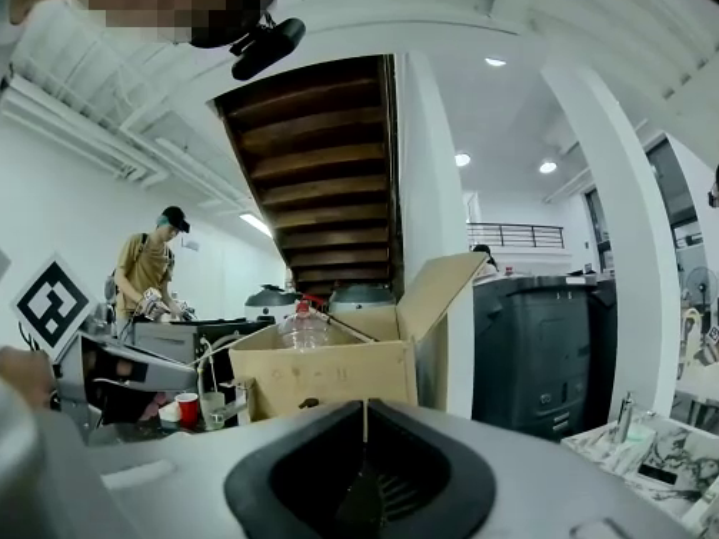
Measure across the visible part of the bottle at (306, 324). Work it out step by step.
Physical size ≈ 20.5 cm
Opposite edges: (279, 328), (327, 322)
Apparent size = √((327 − 279)² + (328 − 322)²) = 48 px
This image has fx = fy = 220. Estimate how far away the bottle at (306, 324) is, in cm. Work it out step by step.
Distance from the camera = focal length × physical size ÷ apparent size = 220 × 20.5 ÷ 48 = 94.0 cm
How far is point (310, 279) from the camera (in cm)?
267.6
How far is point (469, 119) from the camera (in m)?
3.167
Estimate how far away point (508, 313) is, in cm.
75.1
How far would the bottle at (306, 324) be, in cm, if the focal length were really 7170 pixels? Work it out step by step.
Distance from the camera = focal length × physical size ÷ apparent size = 7170 × 20.5 ÷ 48 = 3062.2 cm
